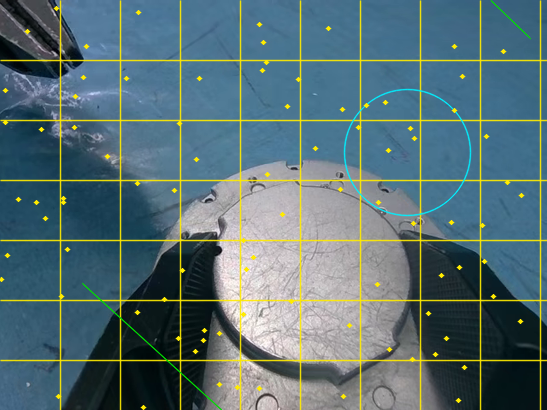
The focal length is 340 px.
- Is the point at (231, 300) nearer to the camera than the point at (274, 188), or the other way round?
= point at (231, 300)
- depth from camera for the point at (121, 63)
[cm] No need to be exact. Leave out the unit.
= 22
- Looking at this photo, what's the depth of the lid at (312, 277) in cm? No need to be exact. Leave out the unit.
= 9
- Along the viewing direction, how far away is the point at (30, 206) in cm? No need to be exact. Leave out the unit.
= 15
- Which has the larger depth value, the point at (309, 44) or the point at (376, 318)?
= point at (309, 44)
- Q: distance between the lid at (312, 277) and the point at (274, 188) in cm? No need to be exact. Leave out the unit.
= 3
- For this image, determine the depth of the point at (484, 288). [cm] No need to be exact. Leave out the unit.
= 7
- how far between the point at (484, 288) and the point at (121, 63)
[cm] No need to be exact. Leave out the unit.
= 23
